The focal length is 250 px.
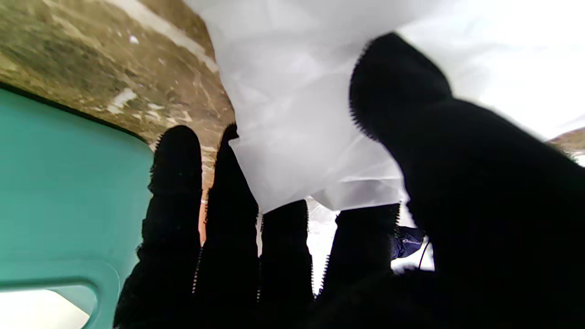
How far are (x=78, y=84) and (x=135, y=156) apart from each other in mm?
65

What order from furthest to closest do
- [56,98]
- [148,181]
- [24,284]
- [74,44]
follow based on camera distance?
[148,181] > [56,98] > [24,284] > [74,44]

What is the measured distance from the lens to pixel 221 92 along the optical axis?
0.375 ft

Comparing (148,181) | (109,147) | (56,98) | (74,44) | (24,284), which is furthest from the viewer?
(148,181)

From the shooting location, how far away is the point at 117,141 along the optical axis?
165 mm

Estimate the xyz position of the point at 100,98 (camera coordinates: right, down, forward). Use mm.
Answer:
(-98, -35, 133)

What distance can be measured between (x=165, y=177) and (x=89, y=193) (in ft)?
0.28

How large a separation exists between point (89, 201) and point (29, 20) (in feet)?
0.32

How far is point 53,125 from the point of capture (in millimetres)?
136

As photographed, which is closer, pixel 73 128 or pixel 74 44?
pixel 74 44

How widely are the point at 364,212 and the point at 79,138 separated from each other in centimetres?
16.2

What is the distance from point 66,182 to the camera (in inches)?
5.36

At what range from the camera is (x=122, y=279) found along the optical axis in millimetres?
153

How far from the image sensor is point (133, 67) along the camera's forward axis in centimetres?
10.3

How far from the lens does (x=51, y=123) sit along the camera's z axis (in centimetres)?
13.5

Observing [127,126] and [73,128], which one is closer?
[73,128]

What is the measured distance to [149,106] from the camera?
0.447ft

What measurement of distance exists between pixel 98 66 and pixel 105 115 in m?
0.06

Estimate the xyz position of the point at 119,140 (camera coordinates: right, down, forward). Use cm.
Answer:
(-11.0, -1.5, 16.7)

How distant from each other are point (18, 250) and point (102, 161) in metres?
0.06

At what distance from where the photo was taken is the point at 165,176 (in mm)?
94

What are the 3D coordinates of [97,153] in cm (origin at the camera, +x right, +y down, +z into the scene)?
(-11.4, -0.6, 15.2)

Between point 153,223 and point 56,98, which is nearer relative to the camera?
point 153,223
